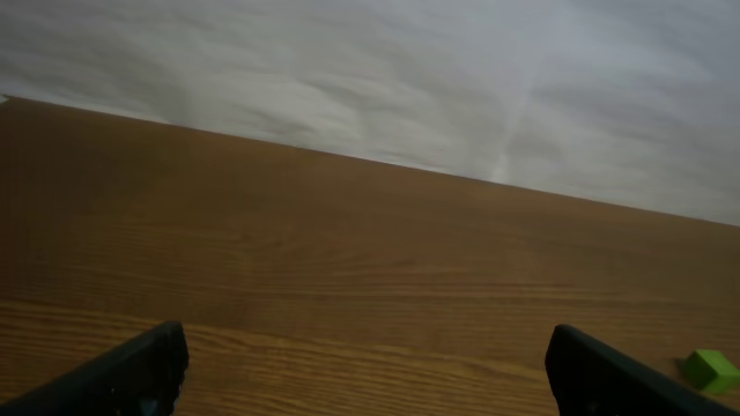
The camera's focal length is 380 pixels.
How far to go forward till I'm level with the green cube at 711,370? 169 millimeters
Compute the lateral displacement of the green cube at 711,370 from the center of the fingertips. right: 304 millimeters
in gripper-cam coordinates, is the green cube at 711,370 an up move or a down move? down
